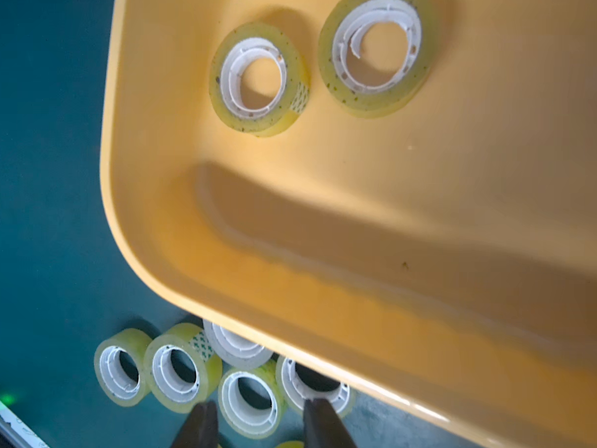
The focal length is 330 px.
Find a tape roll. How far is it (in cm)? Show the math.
Position in the image: (255, 41)
Endpoints: (211, 65), (309, 93)
Span in the image = sqrt((309 - 211)^2 + (93 - 65)^2) = 102 px
True span: about 4.9 cm
Depth = focal length * true span / span in the image = 330 * 4.9 / 102 = 15.9 cm
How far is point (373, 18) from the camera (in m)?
0.14
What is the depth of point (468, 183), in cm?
14.7
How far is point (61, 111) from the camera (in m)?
0.24
